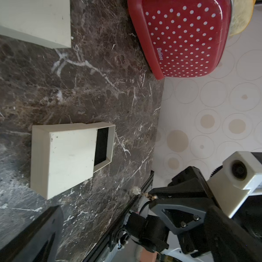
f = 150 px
### By how much should the gripper move forward to bring its tips level with the box at (66,156)?
Around 9.0 centimetres forward.

### Relative to the TCP, is the box at (66,156) off to the right? Return a boolean.
False

